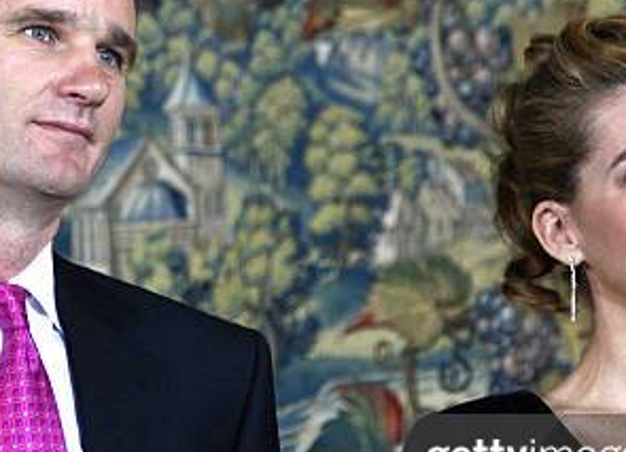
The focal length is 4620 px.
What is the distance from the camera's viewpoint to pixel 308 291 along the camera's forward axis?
8.29 metres

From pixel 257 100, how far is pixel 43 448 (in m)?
3.53

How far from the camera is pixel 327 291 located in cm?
830

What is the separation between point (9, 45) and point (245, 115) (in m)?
3.33

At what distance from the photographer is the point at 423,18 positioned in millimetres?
8401

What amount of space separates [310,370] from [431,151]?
462 mm

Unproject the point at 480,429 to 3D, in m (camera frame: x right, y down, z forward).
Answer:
(0.20, 0.24, 5.52)

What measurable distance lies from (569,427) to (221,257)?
2.95 metres

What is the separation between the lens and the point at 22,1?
5.01 m

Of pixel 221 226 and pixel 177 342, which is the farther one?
pixel 221 226

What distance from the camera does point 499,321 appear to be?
8.31 m

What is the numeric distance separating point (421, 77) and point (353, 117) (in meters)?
0.15

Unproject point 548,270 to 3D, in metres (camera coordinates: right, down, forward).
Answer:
(0.29, 0.05, 5.67)

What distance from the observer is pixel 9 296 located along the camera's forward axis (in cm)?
497

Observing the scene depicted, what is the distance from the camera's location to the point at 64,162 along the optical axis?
4923mm

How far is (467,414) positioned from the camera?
554cm

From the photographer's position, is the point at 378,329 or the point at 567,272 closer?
the point at 567,272

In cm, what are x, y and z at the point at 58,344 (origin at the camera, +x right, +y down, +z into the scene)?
(-28, 13, 508)

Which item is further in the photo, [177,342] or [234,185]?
[234,185]

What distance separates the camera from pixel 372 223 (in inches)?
328

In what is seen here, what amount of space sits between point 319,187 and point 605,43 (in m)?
2.78
